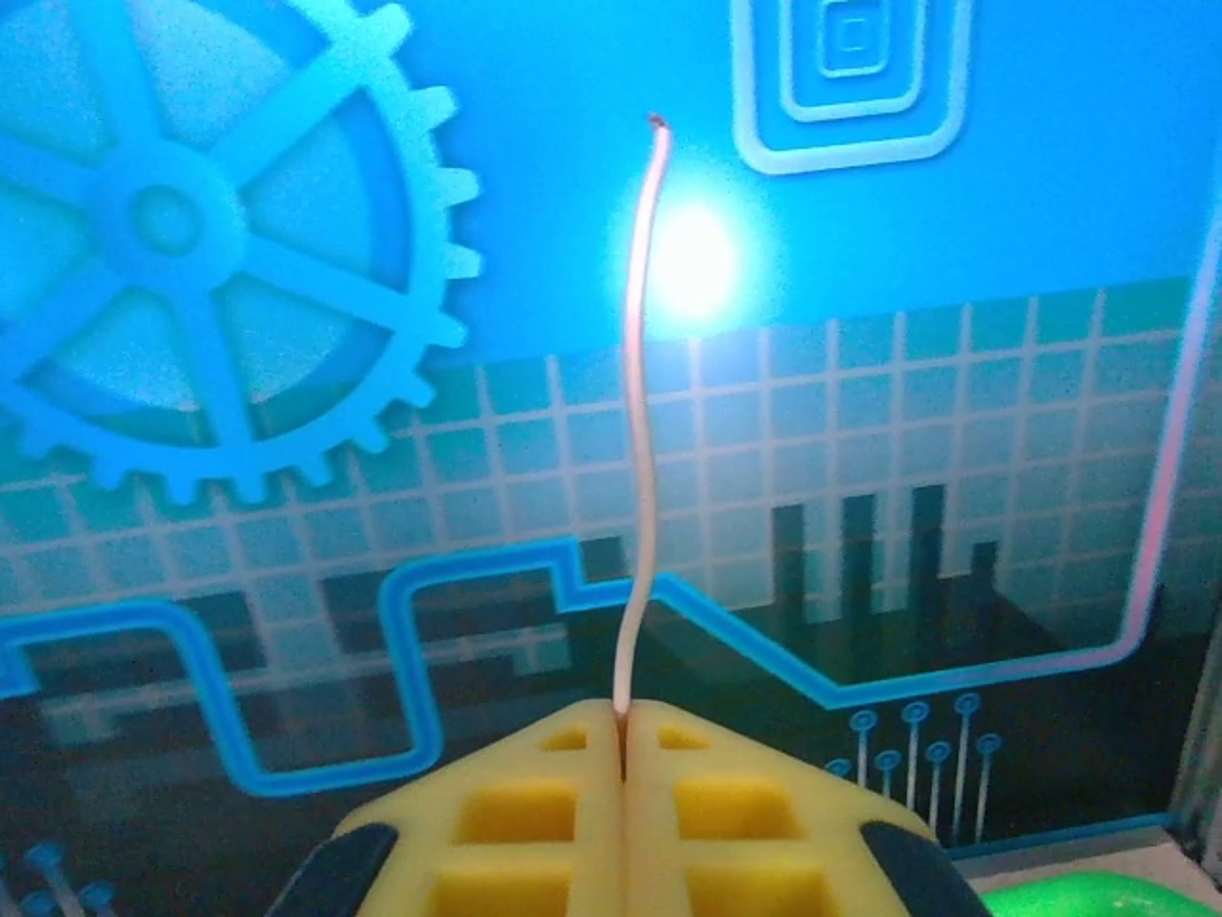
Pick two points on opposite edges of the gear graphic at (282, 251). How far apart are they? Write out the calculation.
True span ≈ 17.7 cm
Edge pixels: (90, 251), (472, 251)
Span in pixels = 472 − 90 = 382 px
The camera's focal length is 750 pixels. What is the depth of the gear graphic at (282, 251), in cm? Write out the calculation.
Depth = focal length × true span ÷ span in pixels = 750 × 17.7 ÷ 382 = 34.8 cm
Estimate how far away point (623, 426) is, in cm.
40.7
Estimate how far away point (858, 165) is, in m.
0.37
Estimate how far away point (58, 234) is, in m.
0.34
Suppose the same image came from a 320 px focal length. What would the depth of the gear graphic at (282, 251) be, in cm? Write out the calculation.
Depth = focal length × true span ÷ span in pixels = 320 × 17.7 ÷ 382 = 14.8 cm
